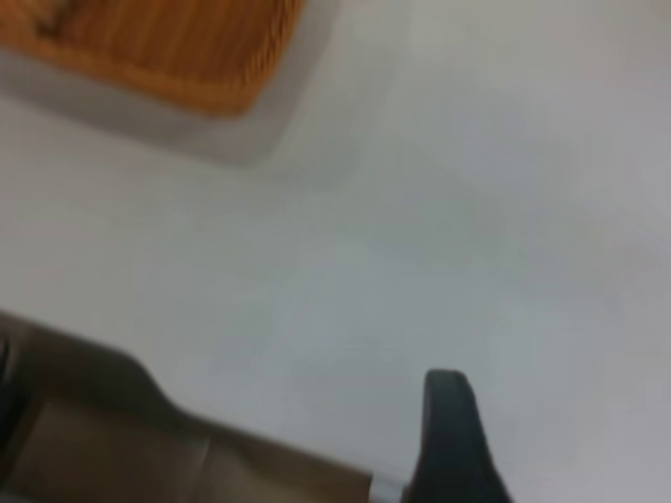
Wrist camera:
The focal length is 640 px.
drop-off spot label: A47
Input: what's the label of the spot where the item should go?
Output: it should go to the spot labelled A47.
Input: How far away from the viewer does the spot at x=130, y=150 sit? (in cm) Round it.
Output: 49 cm
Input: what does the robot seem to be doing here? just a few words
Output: moving over a table, exact task unclear
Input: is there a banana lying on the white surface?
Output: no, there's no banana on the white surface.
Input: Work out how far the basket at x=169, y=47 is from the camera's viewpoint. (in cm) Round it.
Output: 50 cm
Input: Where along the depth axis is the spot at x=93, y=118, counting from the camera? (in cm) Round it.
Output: 49 cm
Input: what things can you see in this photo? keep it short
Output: white tabletop, orange-brown basket or tray, dark gripper parts
